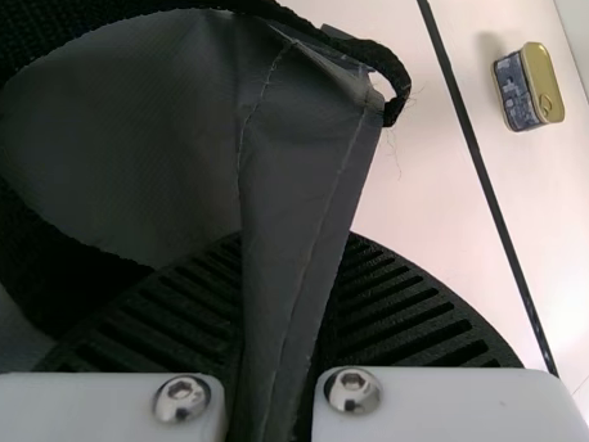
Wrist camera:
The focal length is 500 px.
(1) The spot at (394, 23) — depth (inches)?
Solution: 20.1 in
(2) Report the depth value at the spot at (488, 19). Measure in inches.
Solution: 23.7 in
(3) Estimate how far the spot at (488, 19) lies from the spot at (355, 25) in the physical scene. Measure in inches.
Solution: 9.0 in
